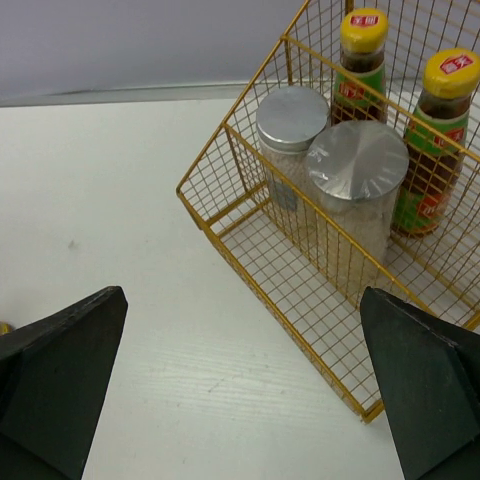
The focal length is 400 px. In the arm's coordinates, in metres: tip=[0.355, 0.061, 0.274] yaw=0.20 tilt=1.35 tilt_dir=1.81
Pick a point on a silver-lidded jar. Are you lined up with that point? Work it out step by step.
Silver-lidded jar: at (291, 115)
Spot straight below the gripper: (301, 389)
Offset right in the image ≈ 0.021 m (as if seen from straight overhead; perspective puts the point's pixel left of the landing spot)
Offset up in the image ≈ 0.173 m
Image right, in the arm's axes = (cos(yaw), sin(yaw)) = (cos(0.20), sin(0.20)) = (0.980, 0.199)
Image up, in the arm's axes = (-sin(yaw), cos(yaw)) = (-0.199, 0.980)
Move = offset right * image right + offset up * image up = 0.021 * (0.980, 0.199) + 0.173 * (-0.199, 0.980) = (-0.014, 0.174) m
Goal = tip + move = (0.355, 0.061) + (-0.014, 0.174) = (0.341, 0.235) m
Length of the move = sqrt((-0.014)^2 + 0.174^2) = 0.175 m
Lined up (within 0.02 m)? 0.175 >= 0.02, so no
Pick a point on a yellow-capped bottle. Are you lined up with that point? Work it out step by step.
Yellow-capped bottle: at (365, 25)
Spot straight below the gripper: (301, 389)
Offset right in the image ≈ 0.078 m
Offset up in the image ≈ 0.206 m
Image right, in the arm's axes = (cos(yaw), sin(yaw)) = (cos(0.20), sin(0.20)) = (0.980, 0.199)
Image up, in the arm's axes = (-sin(yaw), cos(yaw)) = (-0.199, 0.980)
Move = offset right * image right + offset up * image up = 0.078 * (0.980, 0.199) + 0.206 * (-0.199, 0.980) = (0.035, 0.217) m
Goal = tip + move = (0.355, 0.061) + (0.035, 0.217) = (0.390, 0.278) m
Length of the move = sqrt(0.035^2 + 0.217^2) = 0.220 m
Lined up (within 0.02 m)? 0.220 >= 0.02, so no
